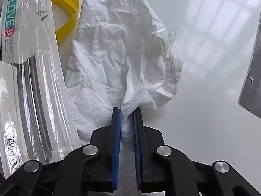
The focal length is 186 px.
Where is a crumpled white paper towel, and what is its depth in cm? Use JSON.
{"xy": [122, 53], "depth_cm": 13.3}
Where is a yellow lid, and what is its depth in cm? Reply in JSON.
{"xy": [66, 8], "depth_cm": 16.1}
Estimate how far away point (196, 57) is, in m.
0.15
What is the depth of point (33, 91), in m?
0.12
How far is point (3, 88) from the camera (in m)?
0.12
